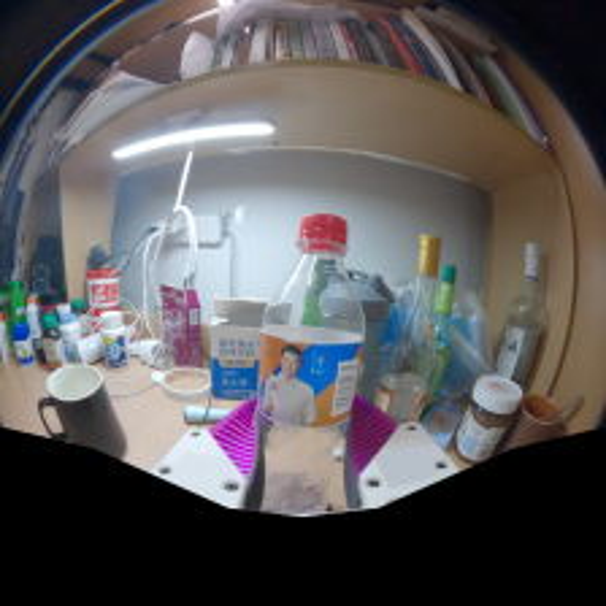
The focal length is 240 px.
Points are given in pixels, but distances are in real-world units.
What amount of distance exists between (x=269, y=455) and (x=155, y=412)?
28.4cm

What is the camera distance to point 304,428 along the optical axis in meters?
0.09

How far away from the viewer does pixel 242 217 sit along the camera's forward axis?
0.57 m

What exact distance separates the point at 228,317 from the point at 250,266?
272 millimetres

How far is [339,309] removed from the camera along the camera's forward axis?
9.5 centimetres

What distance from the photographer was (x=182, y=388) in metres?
0.36

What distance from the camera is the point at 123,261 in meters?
0.58

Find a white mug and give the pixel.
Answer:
[85, 412]

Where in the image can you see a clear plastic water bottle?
(309,353)

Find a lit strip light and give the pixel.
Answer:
(190, 139)

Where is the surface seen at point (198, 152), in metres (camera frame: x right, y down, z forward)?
(-0.232, -0.326, 0.403)

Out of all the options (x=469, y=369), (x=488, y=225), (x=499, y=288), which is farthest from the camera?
(x=488, y=225)

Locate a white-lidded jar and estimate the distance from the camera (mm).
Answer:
(488,417), 192 mm

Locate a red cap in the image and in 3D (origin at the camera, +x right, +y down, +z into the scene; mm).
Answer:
(323, 234), at (9, -31, 104)

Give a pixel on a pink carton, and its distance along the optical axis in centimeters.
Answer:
(182, 323), 40.8 centimeters

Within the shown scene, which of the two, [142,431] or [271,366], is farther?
[142,431]

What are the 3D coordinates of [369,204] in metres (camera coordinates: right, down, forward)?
(0.161, -0.242, 0.539)

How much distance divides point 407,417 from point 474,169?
1.540 feet

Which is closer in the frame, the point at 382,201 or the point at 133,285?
the point at 382,201

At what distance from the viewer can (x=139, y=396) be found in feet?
0.98

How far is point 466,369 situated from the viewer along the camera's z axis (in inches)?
12.56

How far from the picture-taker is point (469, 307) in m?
0.31

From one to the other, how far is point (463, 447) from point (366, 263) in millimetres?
460
